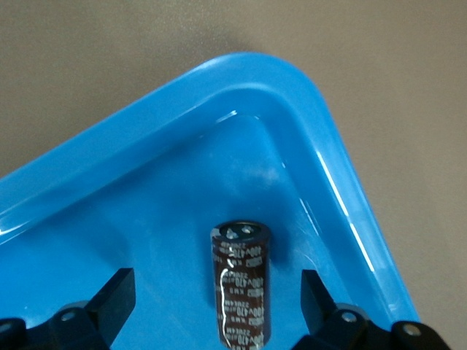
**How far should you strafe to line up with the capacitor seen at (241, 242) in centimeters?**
Lining my fingers up with the capacitor takes a sideways move of 1.3cm right.

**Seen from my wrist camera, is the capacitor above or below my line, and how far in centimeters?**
Looking through the wrist camera, the vertical separation between the gripper's forward line and the capacitor is 3.6cm up.

